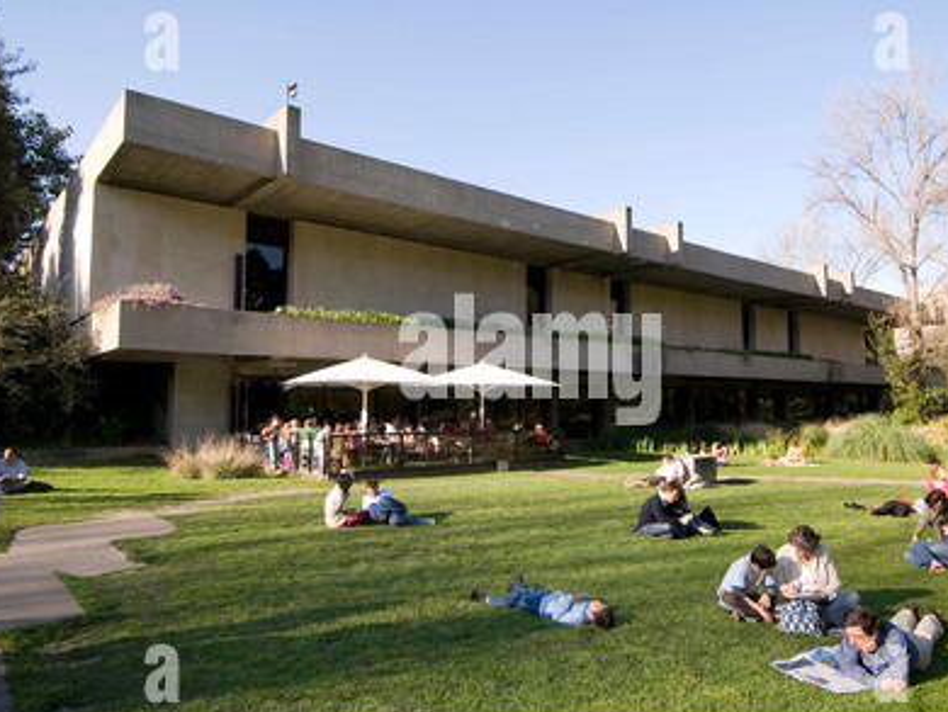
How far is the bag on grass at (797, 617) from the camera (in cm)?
532.4
